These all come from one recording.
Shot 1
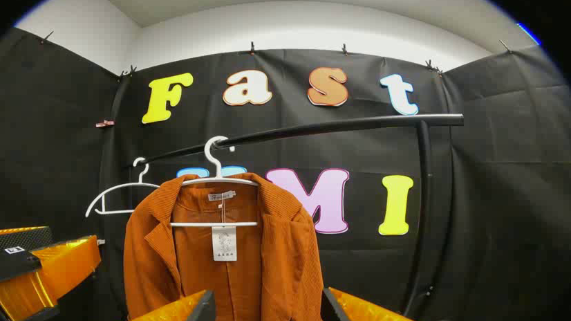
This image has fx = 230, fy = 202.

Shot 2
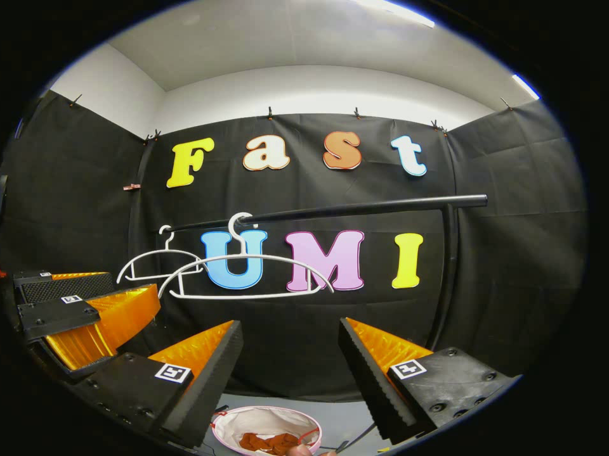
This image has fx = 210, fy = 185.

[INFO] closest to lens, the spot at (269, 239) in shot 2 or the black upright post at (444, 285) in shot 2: The black upright post at (444, 285) in shot 2
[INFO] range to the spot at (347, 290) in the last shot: 93.4 cm
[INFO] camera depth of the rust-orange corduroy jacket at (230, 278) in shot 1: 42.0 cm
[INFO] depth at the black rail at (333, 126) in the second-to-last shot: 33.8 cm
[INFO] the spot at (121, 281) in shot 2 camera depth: 69.9 cm
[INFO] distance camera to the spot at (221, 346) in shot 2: 9.8 cm
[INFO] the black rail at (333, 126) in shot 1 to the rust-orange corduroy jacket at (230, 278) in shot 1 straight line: 41.7 cm
